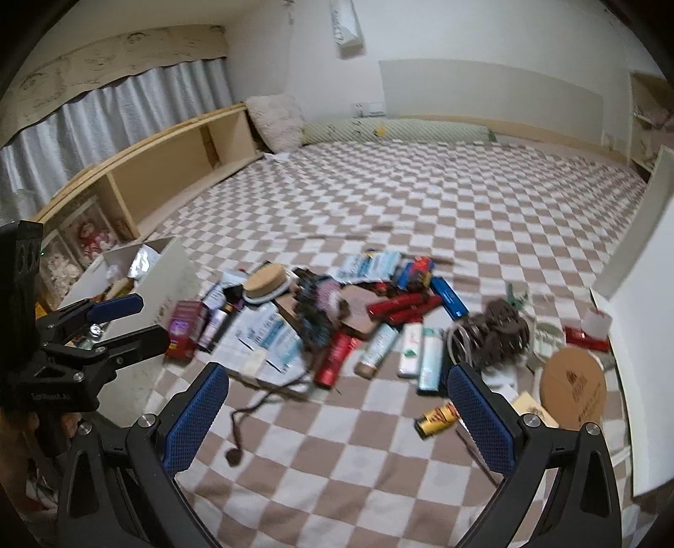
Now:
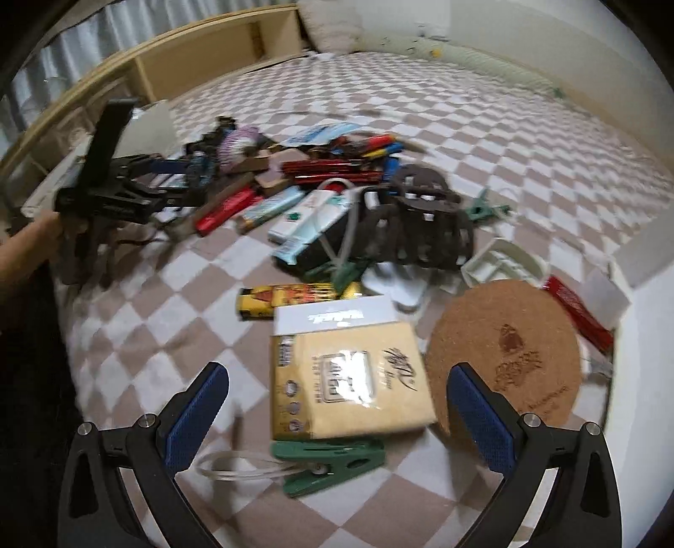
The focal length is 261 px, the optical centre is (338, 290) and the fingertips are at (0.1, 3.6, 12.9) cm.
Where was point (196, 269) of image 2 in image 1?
[350, 419]
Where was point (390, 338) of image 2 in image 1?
[525, 405]
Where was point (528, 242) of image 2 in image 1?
[543, 311]
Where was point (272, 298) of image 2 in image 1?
[444, 416]
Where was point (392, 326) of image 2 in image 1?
[521, 398]
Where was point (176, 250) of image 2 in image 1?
[308, 408]
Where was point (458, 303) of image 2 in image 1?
[544, 374]
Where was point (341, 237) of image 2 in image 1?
[457, 360]
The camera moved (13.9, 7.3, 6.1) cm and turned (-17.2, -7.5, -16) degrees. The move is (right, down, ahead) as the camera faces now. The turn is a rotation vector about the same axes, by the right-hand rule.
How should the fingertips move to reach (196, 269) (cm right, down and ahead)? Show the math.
Same point in image 1: (350, 419)
Lens distortion: too large to triangulate
Depth by eye ≈ 19.5 cm
Right of the camera ≈ -12.0 cm
Down from the camera ≈ -1.7 cm
Offset = (right, down, depth) - fingertips = (-12.0, -1.7, 19.5) - (0.1, 3.6, 12.9) = (-12.1, -5.3, 6.6) cm
Between the fingers? no
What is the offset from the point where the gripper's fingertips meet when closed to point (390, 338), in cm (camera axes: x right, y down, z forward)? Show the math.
Same point in image 1: (525, 405)
Lens distortion: too large to triangulate
Depth by eye ≈ 12.2 cm
Right of the camera = (x - centre x) · depth / focal length = (390 - 338) · 12.2 / 261 = 2.4 cm
Down from the camera = (y - centre y) · depth / focal length = (338 - 290) · 12.2 / 261 = 2.2 cm
Offset = (right, down, depth) - fingertips = (2.4, 2.2, 12.2) - (0.1, 3.6, 12.9) = (2.3, -1.4, -0.7) cm
Between the fingers? maybe
